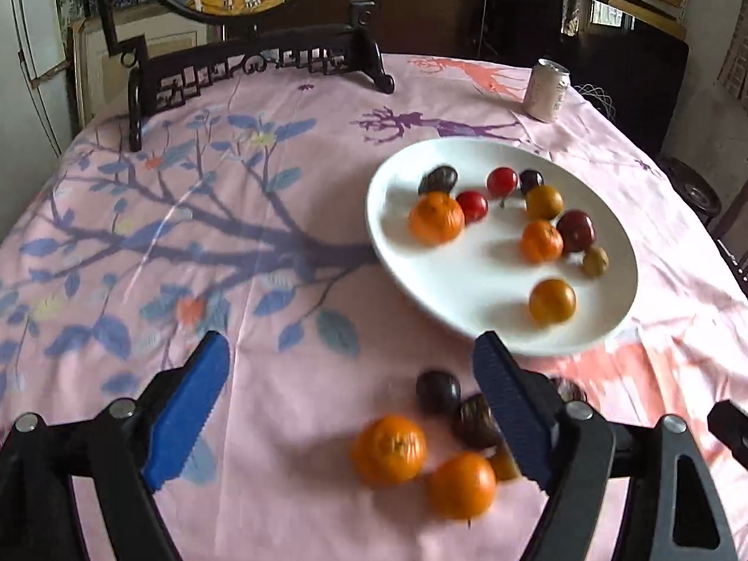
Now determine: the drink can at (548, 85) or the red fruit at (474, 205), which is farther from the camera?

The drink can is the farther one.

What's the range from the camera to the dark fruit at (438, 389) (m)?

The camera is 0.20 metres from the dark fruit at (438, 389).

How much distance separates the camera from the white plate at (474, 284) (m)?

0.27 metres from the camera.

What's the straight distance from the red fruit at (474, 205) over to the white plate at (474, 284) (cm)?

I get 7 centimetres.

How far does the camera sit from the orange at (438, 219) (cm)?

Around 28 centimetres.

